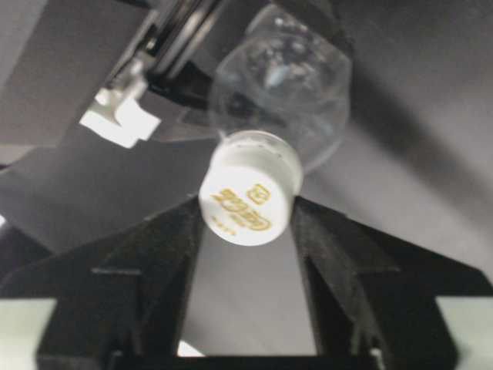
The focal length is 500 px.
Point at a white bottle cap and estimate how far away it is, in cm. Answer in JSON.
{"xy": [250, 186], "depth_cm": 15.3}
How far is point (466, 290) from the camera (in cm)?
8.1
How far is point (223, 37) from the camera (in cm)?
33.1
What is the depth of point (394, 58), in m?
0.316
